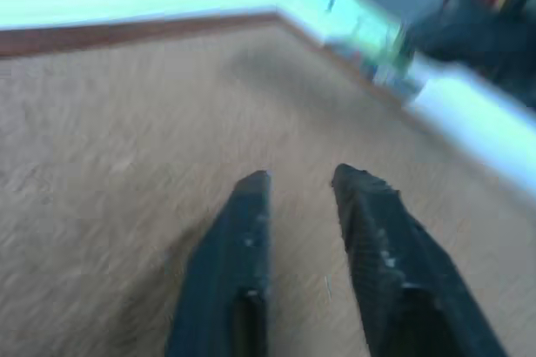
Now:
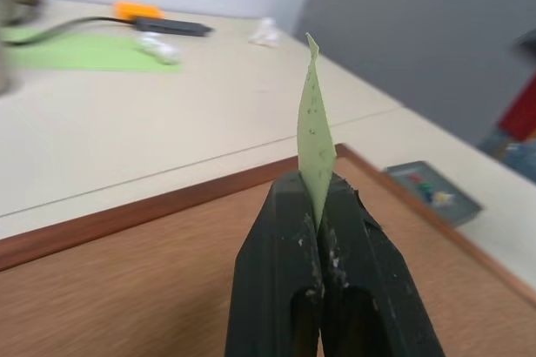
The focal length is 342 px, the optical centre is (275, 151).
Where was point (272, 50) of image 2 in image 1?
out of view
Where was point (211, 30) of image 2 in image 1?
out of view
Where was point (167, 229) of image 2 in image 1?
[30, 73]
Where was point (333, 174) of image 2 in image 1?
on the gripper
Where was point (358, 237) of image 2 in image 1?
on the gripper
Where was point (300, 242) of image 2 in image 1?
on the gripper
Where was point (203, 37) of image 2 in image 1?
out of view
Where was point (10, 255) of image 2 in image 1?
out of view
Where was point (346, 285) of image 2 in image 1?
on the gripper
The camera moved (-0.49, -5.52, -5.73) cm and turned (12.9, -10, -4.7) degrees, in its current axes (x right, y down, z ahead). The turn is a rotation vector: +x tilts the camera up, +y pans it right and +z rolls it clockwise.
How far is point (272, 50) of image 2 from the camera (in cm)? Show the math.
In image 1: out of view, so can't triangulate
Depth by eye ≈ 67.1 cm
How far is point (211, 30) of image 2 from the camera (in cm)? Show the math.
In image 1: out of view, so can't triangulate
Depth by eye ≈ 63.6 cm
